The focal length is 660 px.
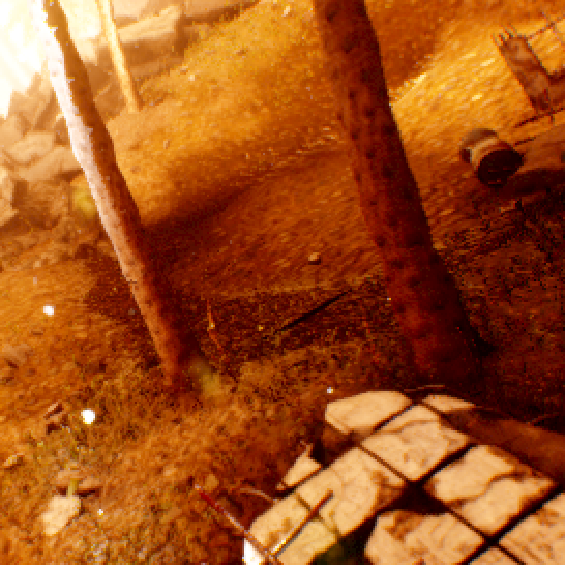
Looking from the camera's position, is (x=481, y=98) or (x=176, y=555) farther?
(x=481, y=98)

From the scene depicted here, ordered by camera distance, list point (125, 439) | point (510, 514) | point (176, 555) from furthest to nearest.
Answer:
point (125, 439) → point (176, 555) → point (510, 514)

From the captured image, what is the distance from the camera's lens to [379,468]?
452cm

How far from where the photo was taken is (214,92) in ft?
59.5

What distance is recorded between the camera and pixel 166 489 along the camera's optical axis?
5618 mm

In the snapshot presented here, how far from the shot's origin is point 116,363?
9.20 metres

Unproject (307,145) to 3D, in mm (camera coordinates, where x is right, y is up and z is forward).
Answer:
(442, 3300, 16493)

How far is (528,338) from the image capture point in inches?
221

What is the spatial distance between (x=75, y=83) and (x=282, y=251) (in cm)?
575

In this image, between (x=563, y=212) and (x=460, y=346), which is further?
(x=563, y=212)

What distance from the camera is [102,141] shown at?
693cm

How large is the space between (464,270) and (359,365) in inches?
100

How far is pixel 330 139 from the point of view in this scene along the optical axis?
16.6 meters

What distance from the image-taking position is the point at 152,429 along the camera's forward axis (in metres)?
6.67

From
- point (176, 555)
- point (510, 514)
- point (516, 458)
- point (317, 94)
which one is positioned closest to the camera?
point (510, 514)

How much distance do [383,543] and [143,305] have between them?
3996 millimetres

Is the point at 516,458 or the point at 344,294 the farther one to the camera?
the point at 344,294

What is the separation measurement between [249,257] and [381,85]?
727 cm

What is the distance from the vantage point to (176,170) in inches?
641

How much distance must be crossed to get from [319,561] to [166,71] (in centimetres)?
1757

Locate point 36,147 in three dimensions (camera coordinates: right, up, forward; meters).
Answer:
(-6.89, 3.76, 17.42)

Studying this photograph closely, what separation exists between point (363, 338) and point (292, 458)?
1697 mm

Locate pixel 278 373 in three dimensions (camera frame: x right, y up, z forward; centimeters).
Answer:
(-10, -86, 637)
